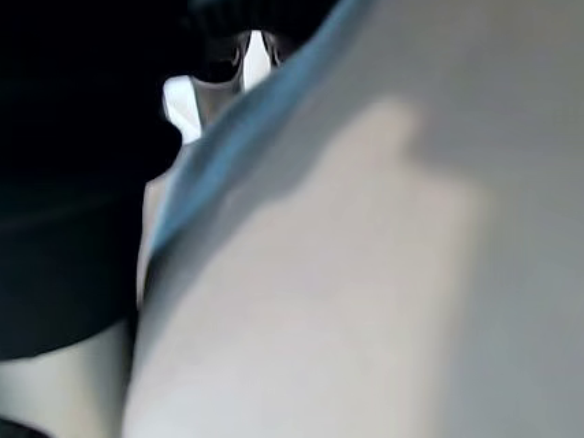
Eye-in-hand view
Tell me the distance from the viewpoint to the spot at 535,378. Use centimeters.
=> 6.5
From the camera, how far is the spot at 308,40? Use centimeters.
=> 9.9
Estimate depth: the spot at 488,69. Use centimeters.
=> 8.3
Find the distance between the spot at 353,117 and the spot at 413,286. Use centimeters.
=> 3.6
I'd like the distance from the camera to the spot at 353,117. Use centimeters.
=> 8.8
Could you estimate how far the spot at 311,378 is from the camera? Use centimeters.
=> 7.4
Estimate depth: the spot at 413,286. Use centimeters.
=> 7.6
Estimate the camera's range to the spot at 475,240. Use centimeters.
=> 7.6
